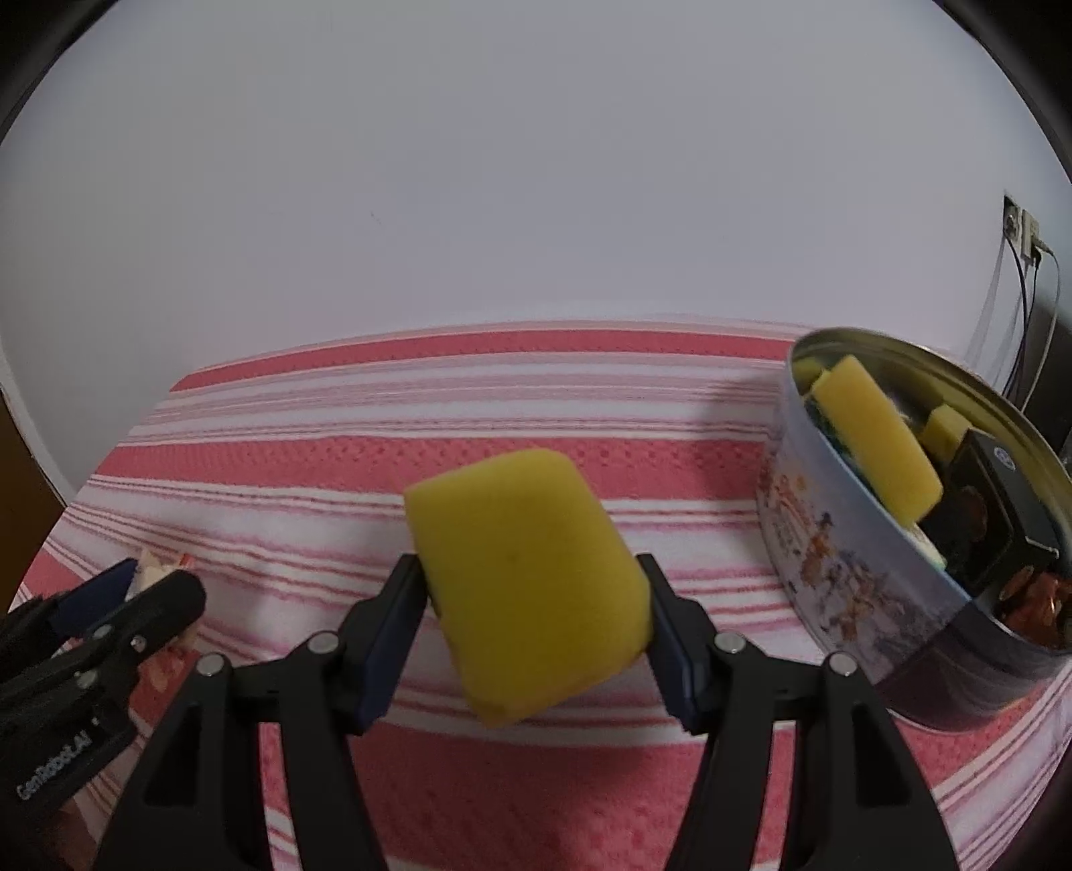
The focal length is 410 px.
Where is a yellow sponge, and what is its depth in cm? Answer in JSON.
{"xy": [530, 589], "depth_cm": 9.4}
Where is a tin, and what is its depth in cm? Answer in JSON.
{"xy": [837, 570], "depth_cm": 11.0}
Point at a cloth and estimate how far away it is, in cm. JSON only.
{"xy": [403, 415], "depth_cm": 28.5}
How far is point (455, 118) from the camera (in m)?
0.28
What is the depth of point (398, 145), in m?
0.30
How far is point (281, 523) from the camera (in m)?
0.21
